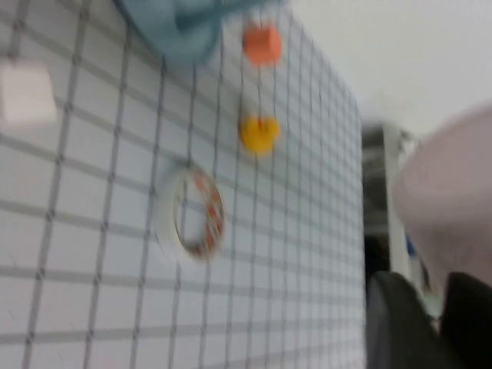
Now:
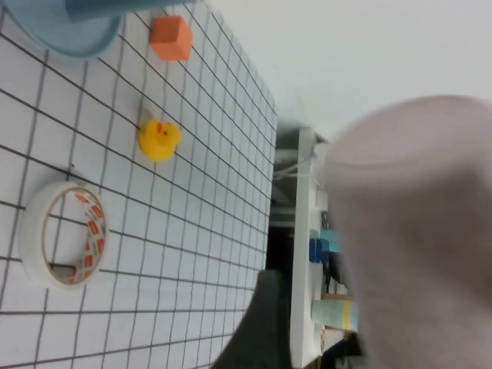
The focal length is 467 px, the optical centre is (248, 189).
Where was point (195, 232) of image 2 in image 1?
[296, 222]
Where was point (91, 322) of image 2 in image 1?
[216, 295]
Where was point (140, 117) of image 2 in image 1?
[241, 116]
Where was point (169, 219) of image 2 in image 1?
[272, 209]
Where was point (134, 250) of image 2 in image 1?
[245, 234]
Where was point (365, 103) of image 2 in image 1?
[453, 91]
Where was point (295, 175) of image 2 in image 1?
[383, 174]
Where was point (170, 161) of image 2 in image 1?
[268, 157]
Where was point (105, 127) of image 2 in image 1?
[213, 125]
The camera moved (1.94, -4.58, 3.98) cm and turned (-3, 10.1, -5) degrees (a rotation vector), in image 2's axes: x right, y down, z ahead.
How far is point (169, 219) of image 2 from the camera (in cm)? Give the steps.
Same point in image 1: (272, 209)
Lens distortion: small
With the camera's turn undone = (272, 209) rotated by (3, -10.1, 5) degrees = (189, 183)
Parallax in y = 183 − 219 = -36 px
Pixels from centre = 183 − 189 = -6 px
Depth = (focal length × move down − pixels from centre × move ahead) ÷ parallax = (467 × (-4.58) − (-6) × 3.98) ÷ (-36) = (-2138.86 − (-23.88)) ÷ (-36) = -2114.98 ÷ (-36) = 58.7 cm
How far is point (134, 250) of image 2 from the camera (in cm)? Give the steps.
Same point in image 1: (245, 234)
Lens distortion: small
With the camera's turn undone = (245, 234) rotated by (3, -10.1, 5) degrees = (159, 206)
Parallax in y = 206 − 250 = -44 px
Pixels from centre = 206 − 189 = 17 px
Depth = (focal length × move down − pixels from centre × move ahead) ÷ parallax = (467 × (-4.58) − 17 × 3.98) ÷ (-44) = (-2138.86 − 67.66) ÷ (-44) = -2206.52 ÷ (-44) = 50.1 cm
